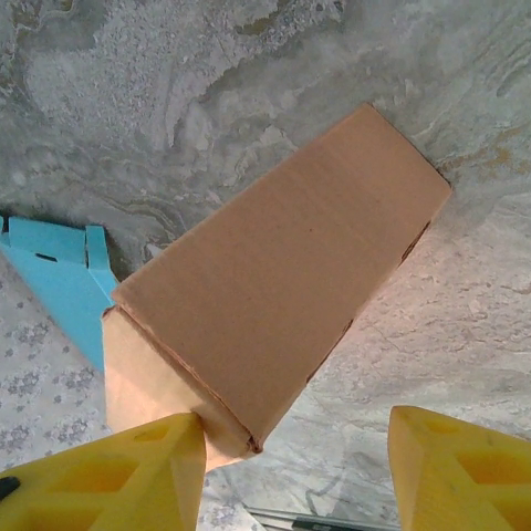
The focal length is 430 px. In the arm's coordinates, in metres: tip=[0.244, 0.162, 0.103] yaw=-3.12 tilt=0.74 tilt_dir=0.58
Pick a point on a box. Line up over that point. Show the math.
Box: pixel (281, 277)
Spot straight below the gripper: (461, 213)
Offset right in the picture ≈ -0.020 m
Offset up in the picture ≈ 0.019 m, ignoring height (the point only appears below the landing spot because of the viewpoint)
Picture right, in the arm's axes = (cos(yaw), sin(yaw)) = (cos(-3.12), sin(-3.12)) = (-1.000, -0.022)
Picture up, in the arm's axes = (-sin(yaw), cos(yaw)) = (0.022, -1.000)
Move = offset right * picture right + offset up * picture up = -0.020 * (-1.000, -0.022) + 0.019 * (0.022, -1.000) = (0.020, -0.019) m
Target = tip + move = (0.244, 0.162) + (0.020, -0.019) = (0.264, 0.143) m
Length of the move = sqrt(0.020^2 + (-0.019)^2) = 0.028 m
Lined up already (within 0.02 m)? 0.028 >= 0.02, so no
